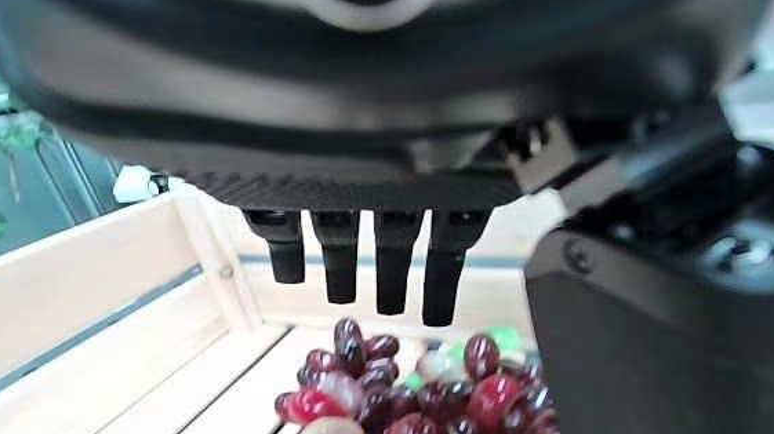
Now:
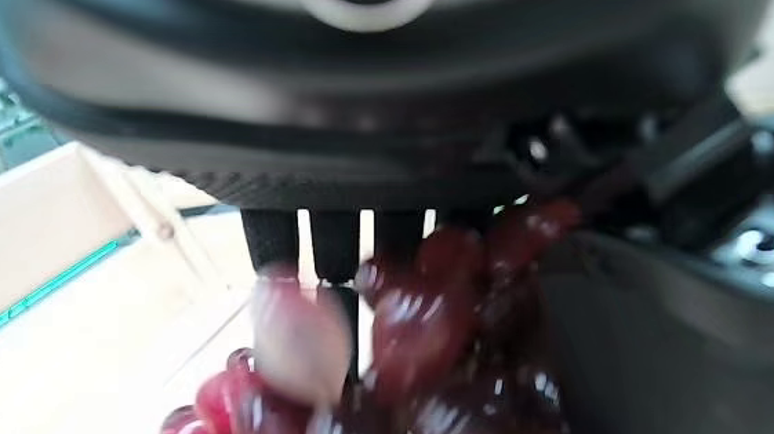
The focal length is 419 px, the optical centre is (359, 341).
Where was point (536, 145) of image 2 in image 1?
on the gripper
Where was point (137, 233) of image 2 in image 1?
[200, 271]
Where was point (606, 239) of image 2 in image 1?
on the gripper
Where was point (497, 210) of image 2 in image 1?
on the gripper
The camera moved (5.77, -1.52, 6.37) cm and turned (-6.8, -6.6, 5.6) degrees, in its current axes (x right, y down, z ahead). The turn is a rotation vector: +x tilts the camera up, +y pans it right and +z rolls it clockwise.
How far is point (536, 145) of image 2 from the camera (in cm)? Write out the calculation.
Same point in image 1: it moves with the camera, so can't triangulate
Depth ≈ 5.7 cm
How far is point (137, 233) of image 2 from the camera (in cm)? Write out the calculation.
Same point in image 1: (200, 271)
Lens distortion: small
Corrected for the turn = (200, 271) rotated by (6.8, 6.6, -5.6) degrees = (242, 236)
Disparity in x = 242 − 137 = 105 px
Pixels from centre = 242 − 359 = -117 px
Depth = (focal length × move right − pixels from centre × move ahead) / disparity = (419 × 5.77 − (-117) × 6.37) / 105 = (2417.63 − (-745.29)) / 105 = 3162.92 / 105 = 30.1 cm
